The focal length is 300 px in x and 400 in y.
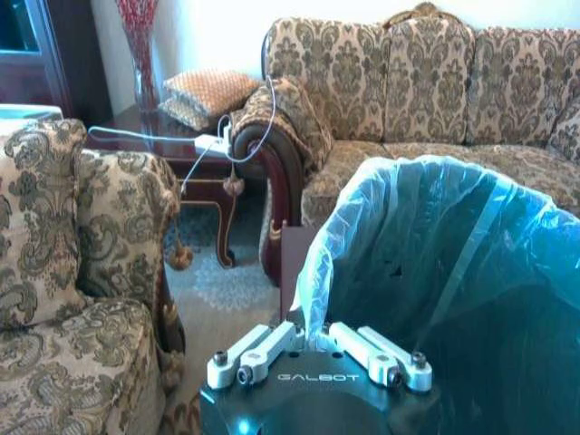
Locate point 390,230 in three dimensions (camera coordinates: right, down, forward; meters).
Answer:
(0.076, 0.007, 0.233)

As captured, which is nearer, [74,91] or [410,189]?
[410,189]

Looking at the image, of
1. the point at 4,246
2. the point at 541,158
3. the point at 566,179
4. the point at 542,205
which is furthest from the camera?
the point at 541,158

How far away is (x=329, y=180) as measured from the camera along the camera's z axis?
4.623 feet

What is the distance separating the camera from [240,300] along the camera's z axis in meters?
1.493

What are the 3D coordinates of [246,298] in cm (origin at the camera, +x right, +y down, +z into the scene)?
(-24.2, 31.0, 150.7)

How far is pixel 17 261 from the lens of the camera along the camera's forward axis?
0.719 meters

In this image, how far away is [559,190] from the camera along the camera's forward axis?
1.411 m

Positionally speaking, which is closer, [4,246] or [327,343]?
[327,343]

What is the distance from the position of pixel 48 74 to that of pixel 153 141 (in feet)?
2.433

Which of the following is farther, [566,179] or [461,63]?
[461,63]

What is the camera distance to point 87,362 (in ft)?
2.199

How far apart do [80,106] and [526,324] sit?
7.391 ft

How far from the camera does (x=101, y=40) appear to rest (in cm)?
198.4

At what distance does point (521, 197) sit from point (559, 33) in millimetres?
2278

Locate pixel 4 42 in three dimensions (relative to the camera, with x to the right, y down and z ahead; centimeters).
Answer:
(-165.5, -74.9, 167.9)

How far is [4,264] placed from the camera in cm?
71.2

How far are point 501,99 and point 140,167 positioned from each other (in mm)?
2033

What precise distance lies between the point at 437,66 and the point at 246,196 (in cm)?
130.8

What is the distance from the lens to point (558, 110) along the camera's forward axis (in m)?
1.836

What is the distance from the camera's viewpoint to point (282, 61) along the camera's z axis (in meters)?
1.747

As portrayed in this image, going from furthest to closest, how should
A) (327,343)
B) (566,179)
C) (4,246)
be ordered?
1. (566,179)
2. (4,246)
3. (327,343)

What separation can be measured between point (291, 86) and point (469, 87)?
1196mm
